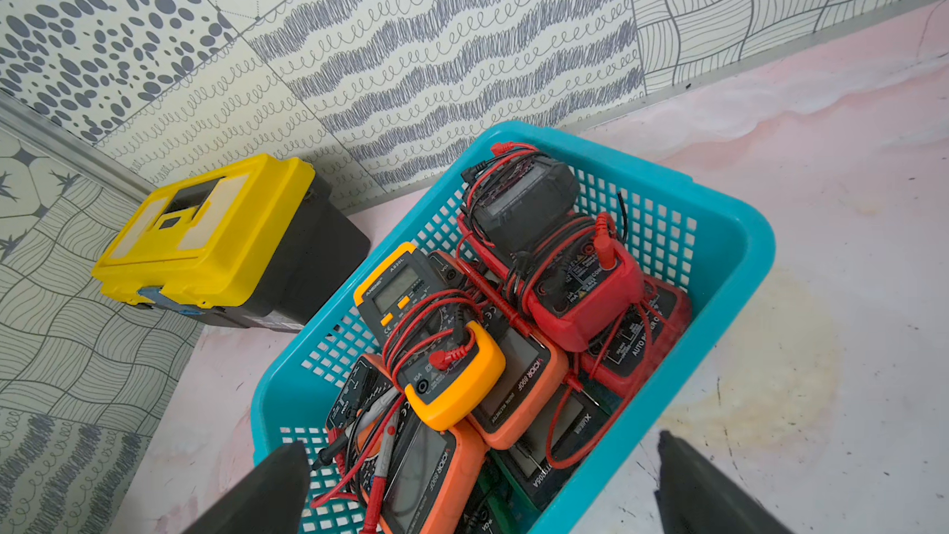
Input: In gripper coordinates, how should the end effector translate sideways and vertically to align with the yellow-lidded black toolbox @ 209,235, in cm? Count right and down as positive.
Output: -28, 7
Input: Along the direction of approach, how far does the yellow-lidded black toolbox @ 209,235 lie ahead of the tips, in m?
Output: 0.29
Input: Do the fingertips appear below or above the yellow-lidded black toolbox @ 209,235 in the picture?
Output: below
